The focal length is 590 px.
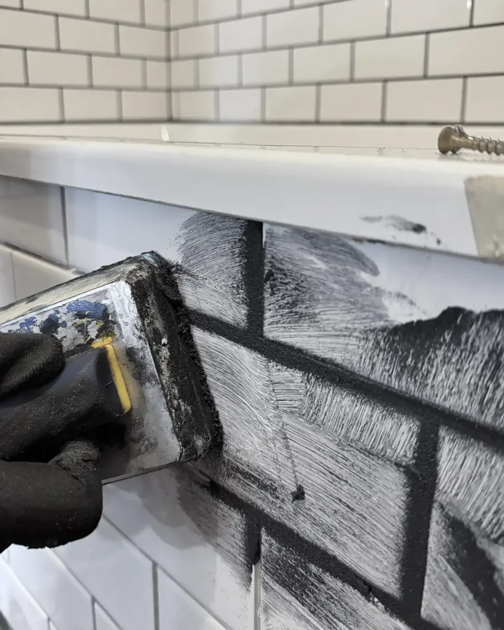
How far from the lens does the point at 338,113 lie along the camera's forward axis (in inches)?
38.0

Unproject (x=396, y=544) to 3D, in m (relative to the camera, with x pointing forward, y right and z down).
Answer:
(0.32, 0.08, 0.13)

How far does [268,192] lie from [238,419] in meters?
0.17

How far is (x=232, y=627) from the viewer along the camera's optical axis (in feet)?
1.49

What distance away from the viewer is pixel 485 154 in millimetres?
348

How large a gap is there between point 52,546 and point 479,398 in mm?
250

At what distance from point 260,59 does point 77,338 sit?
2.61 ft

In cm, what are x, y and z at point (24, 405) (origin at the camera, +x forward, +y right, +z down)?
(38, -15, 6)

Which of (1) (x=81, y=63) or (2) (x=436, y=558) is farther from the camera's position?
(1) (x=81, y=63)

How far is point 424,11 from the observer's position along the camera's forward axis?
83 cm

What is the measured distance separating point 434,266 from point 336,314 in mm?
69

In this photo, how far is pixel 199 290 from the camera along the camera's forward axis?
43 centimetres

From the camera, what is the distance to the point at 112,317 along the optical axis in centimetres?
43

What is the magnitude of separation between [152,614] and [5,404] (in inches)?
10.9

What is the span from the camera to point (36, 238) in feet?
2.07

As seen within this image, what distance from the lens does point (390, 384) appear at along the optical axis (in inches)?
12.2

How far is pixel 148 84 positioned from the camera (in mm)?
1196

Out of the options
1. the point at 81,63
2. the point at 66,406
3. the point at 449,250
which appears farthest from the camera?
the point at 81,63

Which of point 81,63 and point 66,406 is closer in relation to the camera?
point 66,406

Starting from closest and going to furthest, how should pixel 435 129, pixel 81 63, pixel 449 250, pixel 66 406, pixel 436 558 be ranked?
pixel 449 250, pixel 436 558, pixel 66 406, pixel 435 129, pixel 81 63

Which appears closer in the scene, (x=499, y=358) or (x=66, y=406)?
(x=499, y=358)

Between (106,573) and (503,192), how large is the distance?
1.79 feet

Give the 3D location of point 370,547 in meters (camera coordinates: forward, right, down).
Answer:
(0.34, 0.07, 0.13)
